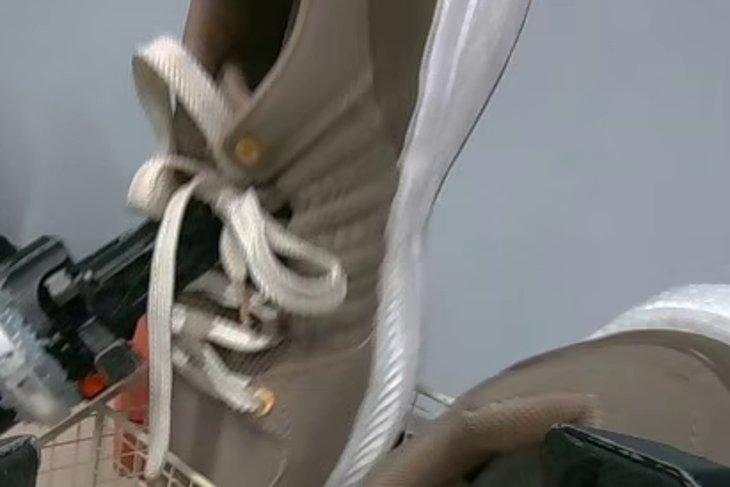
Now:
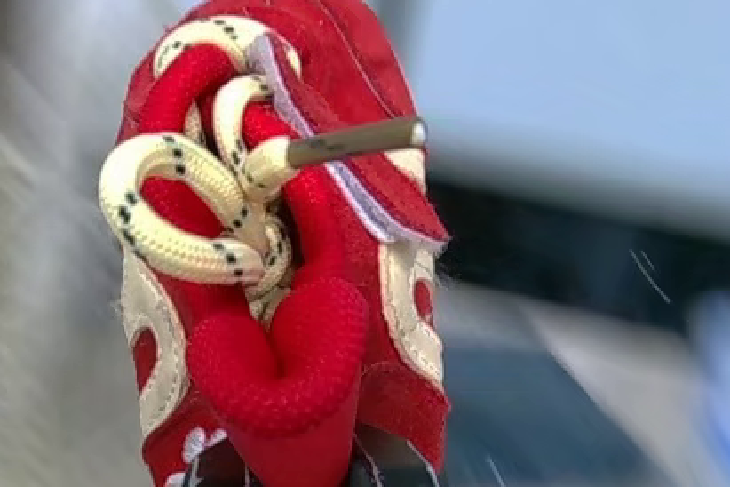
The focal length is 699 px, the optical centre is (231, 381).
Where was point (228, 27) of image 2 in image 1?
moved
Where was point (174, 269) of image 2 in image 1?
moved
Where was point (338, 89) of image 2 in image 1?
moved
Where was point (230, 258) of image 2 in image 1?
moved
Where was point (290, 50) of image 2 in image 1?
moved
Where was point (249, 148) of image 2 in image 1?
moved
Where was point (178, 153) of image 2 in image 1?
moved
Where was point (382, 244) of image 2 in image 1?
moved
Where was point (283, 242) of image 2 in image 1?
moved
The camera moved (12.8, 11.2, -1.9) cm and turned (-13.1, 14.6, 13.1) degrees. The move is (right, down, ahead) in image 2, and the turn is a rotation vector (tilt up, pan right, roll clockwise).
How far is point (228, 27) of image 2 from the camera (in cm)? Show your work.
Same point in image 1: it moved, so can't triangulate
Estimated depth ≈ 9.2 cm
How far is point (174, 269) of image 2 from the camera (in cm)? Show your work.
Same point in image 1: it moved, so can't triangulate
Estimated depth ≈ 7.3 cm
